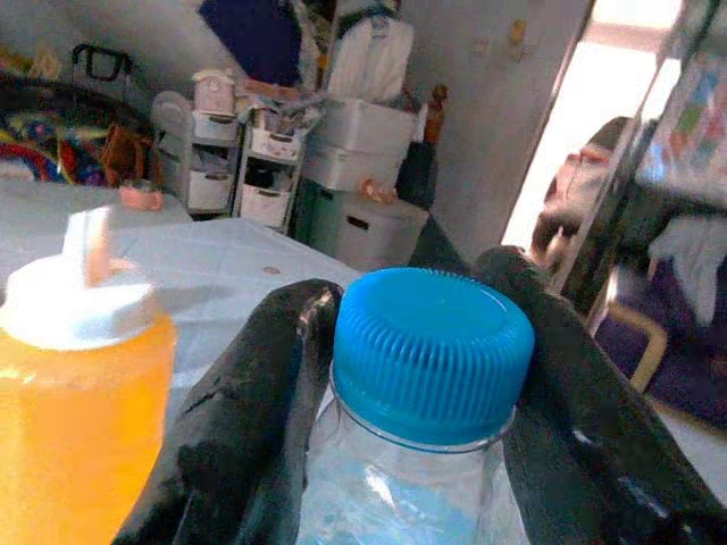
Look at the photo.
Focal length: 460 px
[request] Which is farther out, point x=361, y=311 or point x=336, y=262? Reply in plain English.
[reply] Looks like point x=336, y=262.
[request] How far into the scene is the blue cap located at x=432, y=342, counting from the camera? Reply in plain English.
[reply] 0.07 m from the camera.
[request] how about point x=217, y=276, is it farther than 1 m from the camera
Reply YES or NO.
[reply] NO
